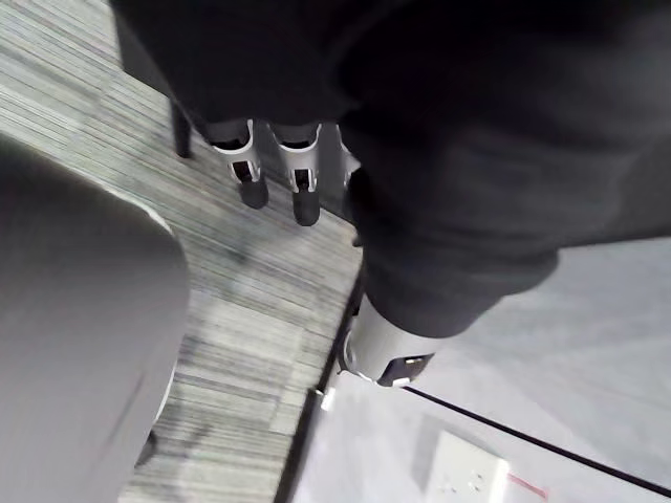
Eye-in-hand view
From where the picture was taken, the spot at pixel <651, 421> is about 26.3 centimeters away.
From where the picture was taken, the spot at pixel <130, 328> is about 11.2 centimeters away.
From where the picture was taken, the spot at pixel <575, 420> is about 31.1 centimeters away.
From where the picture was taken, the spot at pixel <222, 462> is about 58.3 centimeters away.
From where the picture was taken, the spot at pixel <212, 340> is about 58.5 centimeters away.
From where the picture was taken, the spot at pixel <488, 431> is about 37.7 centimeters away.
